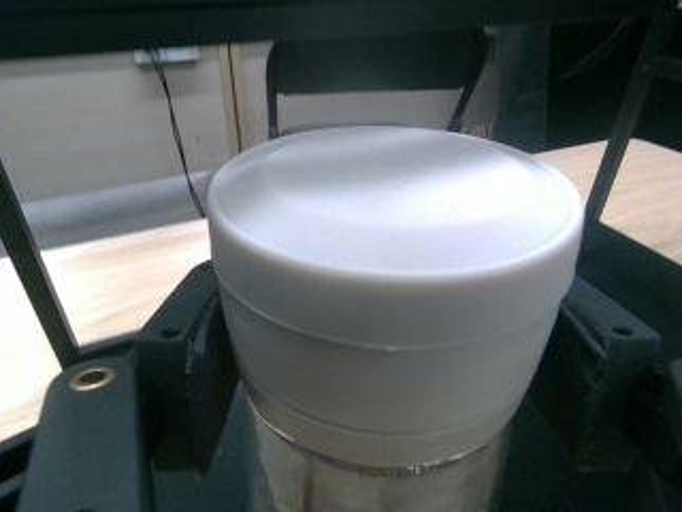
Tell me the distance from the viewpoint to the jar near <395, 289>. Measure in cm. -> Estimated at 5.5 centimetres.
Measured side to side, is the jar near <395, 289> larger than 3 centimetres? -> yes
